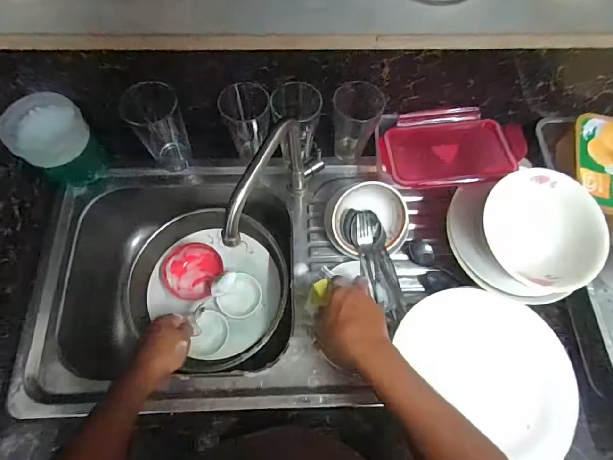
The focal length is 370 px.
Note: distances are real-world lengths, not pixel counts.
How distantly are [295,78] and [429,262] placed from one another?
375 millimetres

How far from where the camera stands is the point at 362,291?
495mm

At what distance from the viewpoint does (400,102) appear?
64.0 cm

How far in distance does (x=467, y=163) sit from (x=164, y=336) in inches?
21.48

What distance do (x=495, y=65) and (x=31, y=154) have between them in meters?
0.758

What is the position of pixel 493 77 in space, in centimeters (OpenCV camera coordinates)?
(31.2, -25.5, 61.4)

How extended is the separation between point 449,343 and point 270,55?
510mm

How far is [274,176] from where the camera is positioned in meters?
0.792

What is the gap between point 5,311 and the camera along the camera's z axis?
0.589 m

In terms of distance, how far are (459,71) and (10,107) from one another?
0.718 m

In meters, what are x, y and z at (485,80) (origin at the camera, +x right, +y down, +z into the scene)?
(0.299, -0.250, 0.616)

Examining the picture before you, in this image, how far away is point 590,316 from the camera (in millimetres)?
558

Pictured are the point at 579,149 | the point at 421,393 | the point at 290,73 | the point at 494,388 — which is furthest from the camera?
the point at 579,149

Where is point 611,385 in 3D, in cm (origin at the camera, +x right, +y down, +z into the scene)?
(44.2, 22.6, 53.4)

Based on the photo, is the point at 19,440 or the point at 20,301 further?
the point at 20,301

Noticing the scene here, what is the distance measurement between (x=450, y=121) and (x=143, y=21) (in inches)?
20.27

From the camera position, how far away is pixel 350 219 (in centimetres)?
62.0

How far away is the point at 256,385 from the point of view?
0.564m

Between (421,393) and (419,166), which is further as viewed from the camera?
(419,166)

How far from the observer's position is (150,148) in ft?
2.141

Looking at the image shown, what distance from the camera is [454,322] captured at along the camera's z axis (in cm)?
55.3

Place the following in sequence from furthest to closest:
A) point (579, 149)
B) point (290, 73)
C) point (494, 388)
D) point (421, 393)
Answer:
point (579, 149)
point (290, 73)
point (494, 388)
point (421, 393)

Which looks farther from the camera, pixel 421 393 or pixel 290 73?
pixel 290 73
